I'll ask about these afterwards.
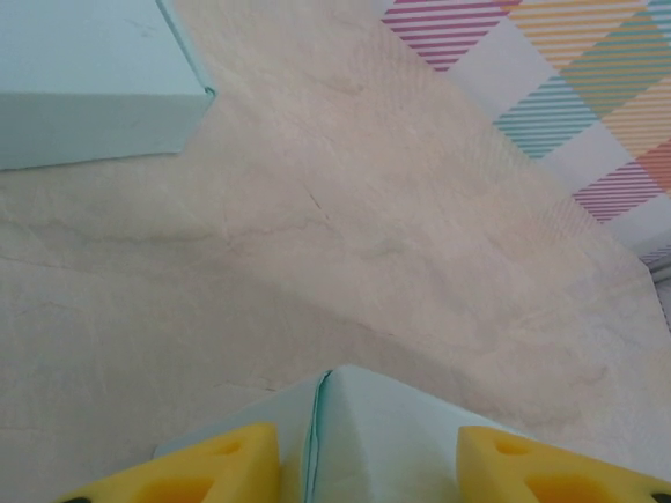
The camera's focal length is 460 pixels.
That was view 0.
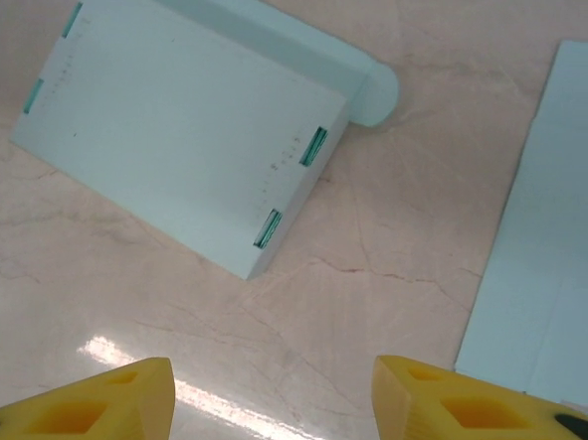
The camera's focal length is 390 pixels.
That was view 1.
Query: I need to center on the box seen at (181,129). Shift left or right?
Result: To center on the box seen at (181,129), the arm must translate left.
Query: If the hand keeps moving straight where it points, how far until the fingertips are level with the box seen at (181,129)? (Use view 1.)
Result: The box seen at (181,129) lies ahead of the gripper tips, along the gripper axis, by 12.8 cm.
